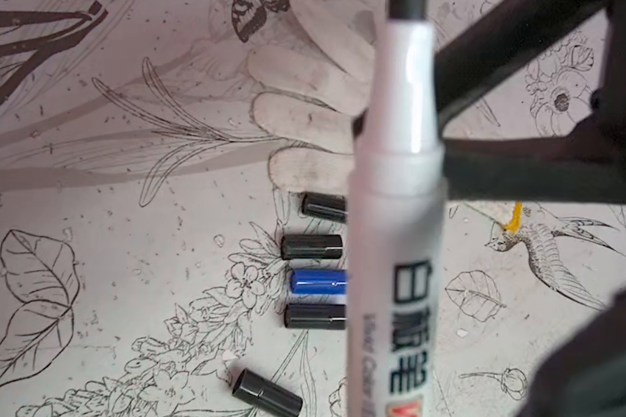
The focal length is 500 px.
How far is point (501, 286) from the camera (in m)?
0.351
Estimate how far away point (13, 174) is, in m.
0.236
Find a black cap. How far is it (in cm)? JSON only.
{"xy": [270, 397], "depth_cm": 24.9}
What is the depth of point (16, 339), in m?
0.217
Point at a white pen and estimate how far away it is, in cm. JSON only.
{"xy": [397, 173], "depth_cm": 6.2}
